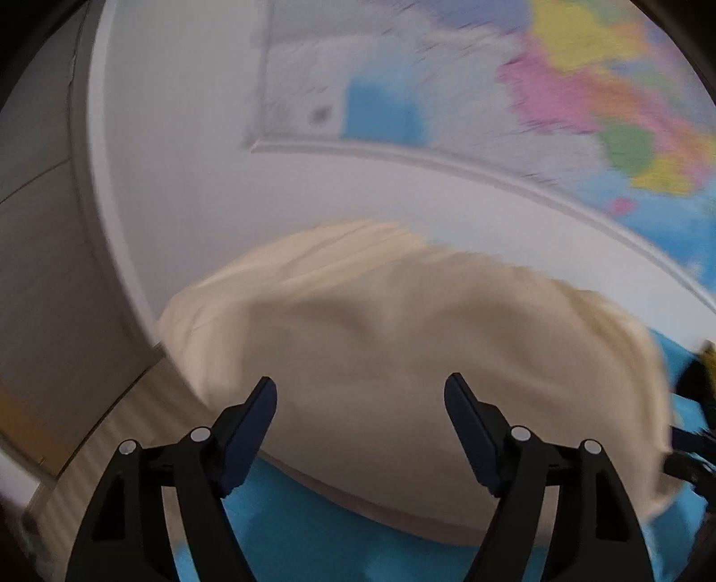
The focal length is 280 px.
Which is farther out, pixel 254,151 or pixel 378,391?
pixel 254,151

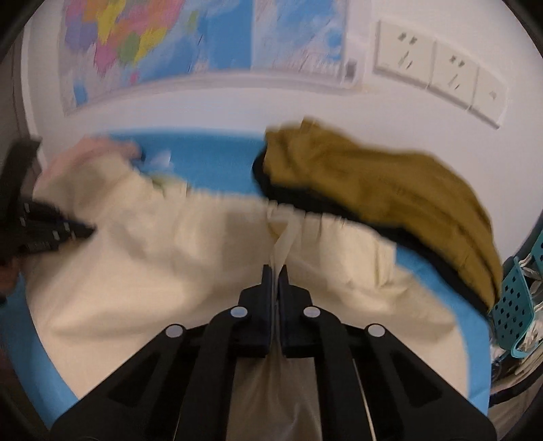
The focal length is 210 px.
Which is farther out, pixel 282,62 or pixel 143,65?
pixel 143,65

